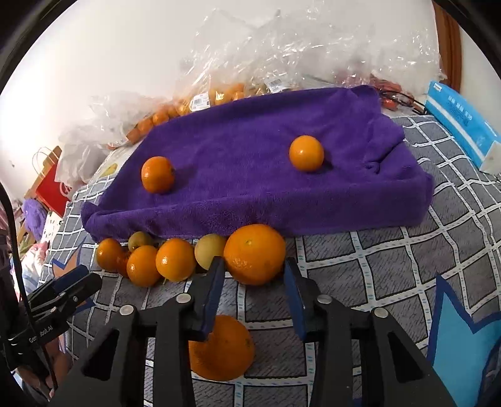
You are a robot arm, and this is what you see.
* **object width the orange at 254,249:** 38 mm.
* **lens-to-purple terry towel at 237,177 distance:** 189 mm.
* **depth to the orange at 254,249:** 109 mm.
